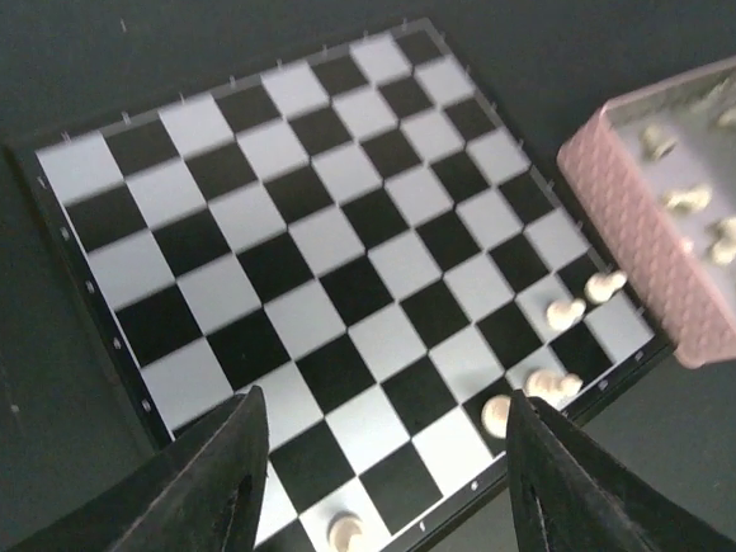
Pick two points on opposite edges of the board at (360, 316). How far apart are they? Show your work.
Actual span ≈ 26.8 cm
Edge pixels: (204, 91), (483, 493)
Span in pixels = √((483 - 204)² + (493 - 91)²) = 489 px
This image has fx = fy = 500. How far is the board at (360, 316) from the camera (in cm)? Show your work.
Depth = focal length × actual span / span in pixels = 500 × 26.8 / 489 = 27.4 cm
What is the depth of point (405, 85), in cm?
32.4
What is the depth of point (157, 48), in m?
0.312
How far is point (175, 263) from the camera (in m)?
0.253
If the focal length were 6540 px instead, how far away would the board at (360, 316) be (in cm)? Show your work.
Depth = focal length × actual span / span in pixels = 6540 × 26.8 / 489 = 358.4 cm
